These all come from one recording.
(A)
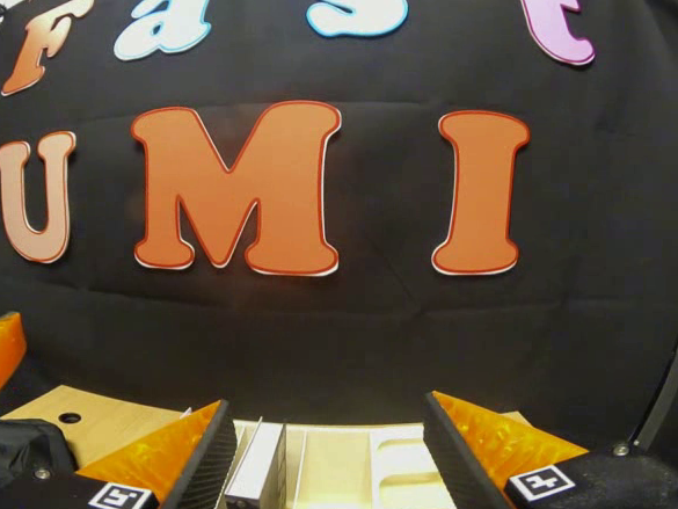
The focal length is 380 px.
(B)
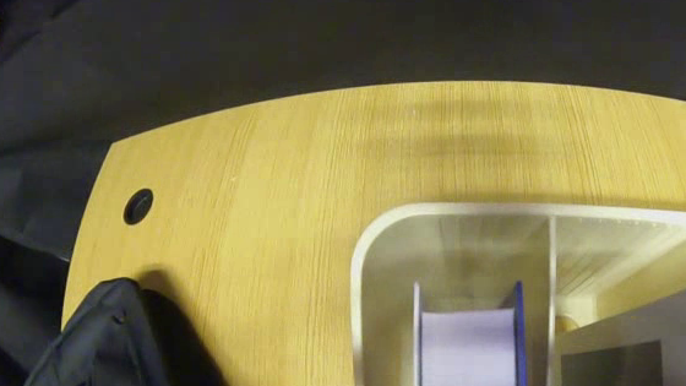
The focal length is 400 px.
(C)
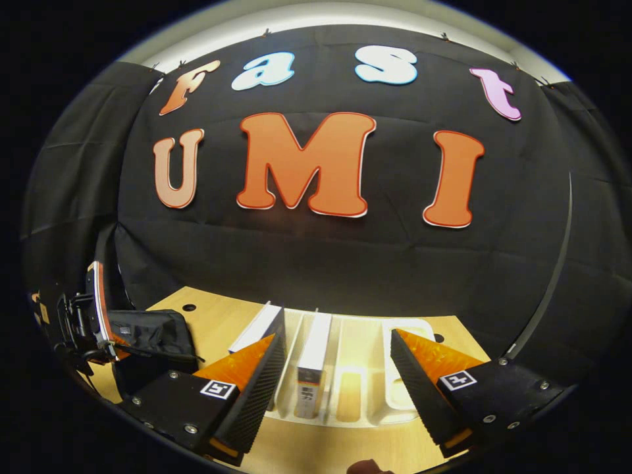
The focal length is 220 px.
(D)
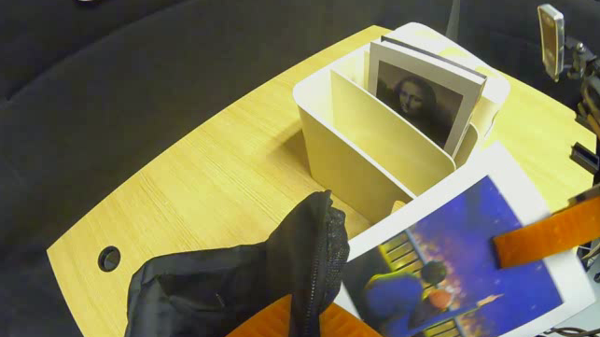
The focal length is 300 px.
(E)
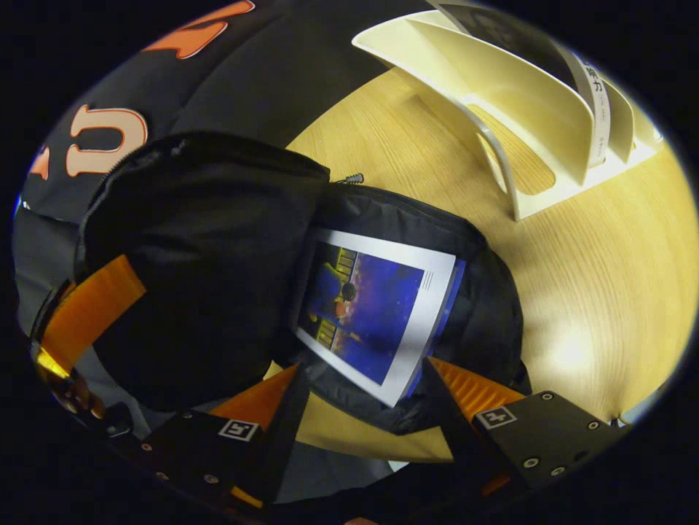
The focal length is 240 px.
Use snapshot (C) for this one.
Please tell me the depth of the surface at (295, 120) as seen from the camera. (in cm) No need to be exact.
48 centimetres from the camera.
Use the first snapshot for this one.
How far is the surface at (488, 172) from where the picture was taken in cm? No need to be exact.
Close to 56 centimetres.
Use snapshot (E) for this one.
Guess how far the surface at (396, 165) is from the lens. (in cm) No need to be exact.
30 centimetres from the camera.
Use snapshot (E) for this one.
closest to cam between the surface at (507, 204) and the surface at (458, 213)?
The surface at (507, 204), it seems.
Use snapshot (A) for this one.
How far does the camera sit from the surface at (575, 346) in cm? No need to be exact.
Around 65 centimetres.
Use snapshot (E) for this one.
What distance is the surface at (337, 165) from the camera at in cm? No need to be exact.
Depth: 39 centimetres.
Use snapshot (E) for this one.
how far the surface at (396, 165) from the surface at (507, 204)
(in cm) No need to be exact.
That's roughly 17 centimetres.
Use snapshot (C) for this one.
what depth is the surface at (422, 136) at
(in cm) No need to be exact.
Roughly 43 centimetres.
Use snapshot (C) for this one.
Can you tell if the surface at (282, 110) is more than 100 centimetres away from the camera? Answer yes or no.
No
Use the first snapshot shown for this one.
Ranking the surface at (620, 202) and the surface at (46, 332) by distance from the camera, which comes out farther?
The surface at (46, 332) is further.
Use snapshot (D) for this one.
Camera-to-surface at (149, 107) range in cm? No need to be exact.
Depth: 47 centimetres.
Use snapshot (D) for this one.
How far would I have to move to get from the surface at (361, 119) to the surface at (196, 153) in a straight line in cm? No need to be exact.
33 centimetres
